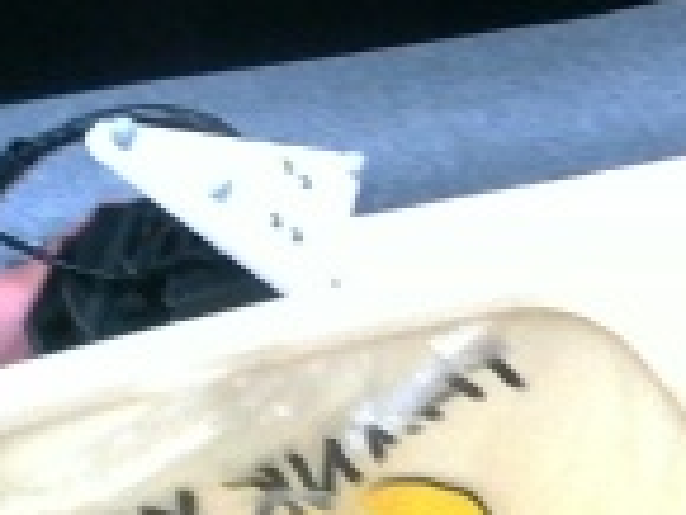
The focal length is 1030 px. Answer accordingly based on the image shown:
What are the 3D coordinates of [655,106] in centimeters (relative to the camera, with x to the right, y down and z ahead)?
(38.1, -18.9, 129.5)

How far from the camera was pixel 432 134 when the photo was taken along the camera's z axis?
49.82 inches

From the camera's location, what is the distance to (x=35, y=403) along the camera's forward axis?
197mm

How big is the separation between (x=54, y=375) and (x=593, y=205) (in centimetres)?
30.1

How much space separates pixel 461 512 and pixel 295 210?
8.5cm

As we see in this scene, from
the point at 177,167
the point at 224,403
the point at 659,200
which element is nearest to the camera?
the point at 224,403

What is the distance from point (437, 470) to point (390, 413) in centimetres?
2.5

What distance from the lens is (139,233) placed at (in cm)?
27.0

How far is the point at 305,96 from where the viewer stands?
52.36 inches

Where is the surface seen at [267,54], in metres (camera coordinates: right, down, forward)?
(-0.094, -0.251, 1.248)

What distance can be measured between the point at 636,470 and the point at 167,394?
0.101 meters

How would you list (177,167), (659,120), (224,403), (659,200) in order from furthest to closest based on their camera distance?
(659,120) > (659,200) > (177,167) > (224,403)

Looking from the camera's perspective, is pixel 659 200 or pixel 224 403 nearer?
pixel 224 403

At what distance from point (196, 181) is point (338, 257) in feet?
0.155

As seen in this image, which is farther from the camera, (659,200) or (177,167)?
(659,200)

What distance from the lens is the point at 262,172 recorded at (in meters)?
0.269

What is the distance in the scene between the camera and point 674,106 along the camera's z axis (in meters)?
1.294

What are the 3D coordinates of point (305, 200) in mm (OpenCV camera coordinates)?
(-11, -16, 277)

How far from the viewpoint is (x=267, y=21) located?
1.209m

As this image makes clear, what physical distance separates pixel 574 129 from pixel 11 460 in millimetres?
1133

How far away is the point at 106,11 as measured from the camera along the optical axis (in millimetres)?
1147

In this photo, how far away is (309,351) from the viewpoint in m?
0.211
